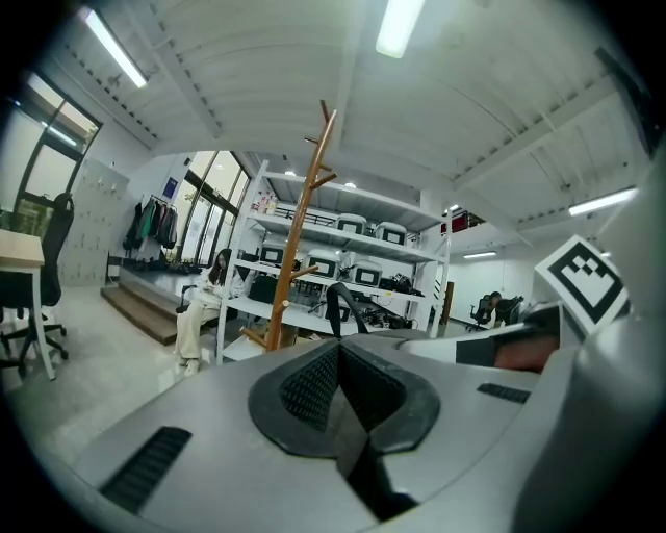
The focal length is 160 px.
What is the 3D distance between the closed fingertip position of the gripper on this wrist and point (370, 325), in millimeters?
1577

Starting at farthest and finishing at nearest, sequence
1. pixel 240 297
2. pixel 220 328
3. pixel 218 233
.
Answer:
pixel 218 233 → pixel 240 297 → pixel 220 328

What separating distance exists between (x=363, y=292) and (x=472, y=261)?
5.215 meters

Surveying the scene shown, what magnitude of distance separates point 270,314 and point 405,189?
6168 millimetres

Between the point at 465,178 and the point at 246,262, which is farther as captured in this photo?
the point at 465,178

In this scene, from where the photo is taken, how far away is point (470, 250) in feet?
13.478

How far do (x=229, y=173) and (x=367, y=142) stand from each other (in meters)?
5.802

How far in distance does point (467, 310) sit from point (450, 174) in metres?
4.345

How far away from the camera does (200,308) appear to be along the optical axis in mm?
1064

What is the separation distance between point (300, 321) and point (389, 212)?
1378 mm

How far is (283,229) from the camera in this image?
1499 mm

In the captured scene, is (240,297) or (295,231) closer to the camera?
(295,231)

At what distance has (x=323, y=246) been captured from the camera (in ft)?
5.870

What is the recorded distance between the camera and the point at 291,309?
4.724 ft

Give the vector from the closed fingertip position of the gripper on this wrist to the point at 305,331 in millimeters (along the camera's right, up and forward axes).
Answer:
(-272, -541, 1204)

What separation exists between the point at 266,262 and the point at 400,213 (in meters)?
1.410

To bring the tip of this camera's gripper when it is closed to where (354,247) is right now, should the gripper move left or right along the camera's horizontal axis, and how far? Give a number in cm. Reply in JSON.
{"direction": "right", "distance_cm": 19.4}

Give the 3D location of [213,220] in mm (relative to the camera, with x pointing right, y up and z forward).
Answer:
(-4530, 1658, 4901)

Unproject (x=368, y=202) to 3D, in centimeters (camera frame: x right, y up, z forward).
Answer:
(32.9, 60.9, 146.2)

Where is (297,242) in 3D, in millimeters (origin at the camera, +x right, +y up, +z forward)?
(-107, 63, 429)

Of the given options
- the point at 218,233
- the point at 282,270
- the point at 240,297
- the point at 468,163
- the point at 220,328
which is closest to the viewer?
the point at 282,270

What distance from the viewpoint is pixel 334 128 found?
147.4cm

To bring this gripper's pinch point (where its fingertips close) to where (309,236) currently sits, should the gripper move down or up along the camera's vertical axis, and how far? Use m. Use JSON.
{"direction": "up", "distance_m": 0.344}

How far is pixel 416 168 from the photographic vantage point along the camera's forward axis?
1.941 m

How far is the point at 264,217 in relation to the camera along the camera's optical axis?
122.8 cm

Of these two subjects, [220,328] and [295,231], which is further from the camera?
[220,328]

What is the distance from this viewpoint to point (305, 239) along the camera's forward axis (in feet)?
5.789
